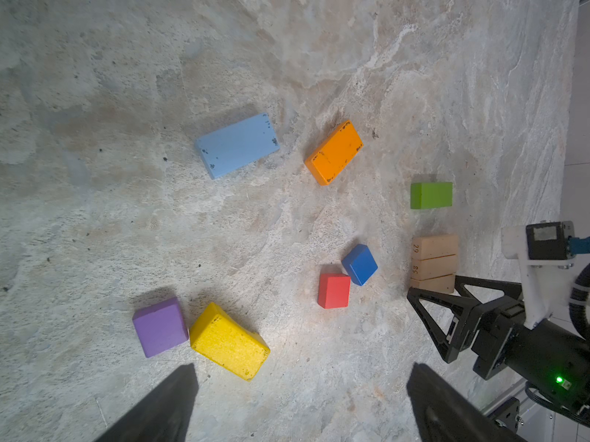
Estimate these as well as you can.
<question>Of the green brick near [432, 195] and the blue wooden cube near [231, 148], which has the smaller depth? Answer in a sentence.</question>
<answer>Comparing how far the green brick near [432, 195] and the blue wooden cube near [231, 148] are from the camera, the nearer is the blue wooden cube.</answer>
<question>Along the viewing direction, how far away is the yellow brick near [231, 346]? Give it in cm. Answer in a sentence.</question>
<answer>The range from the camera to the yellow brick near [231, 346] is 19.1 cm.</answer>
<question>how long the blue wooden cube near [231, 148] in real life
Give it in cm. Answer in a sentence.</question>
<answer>The true length of the blue wooden cube near [231, 148], not its pixel size, is 6.1 cm.</answer>
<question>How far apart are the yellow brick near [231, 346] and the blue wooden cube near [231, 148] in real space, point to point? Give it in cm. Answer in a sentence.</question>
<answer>From the yellow brick near [231, 346] to the blue wooden cube near [231, 148] it is 14.2 cm.</answer>
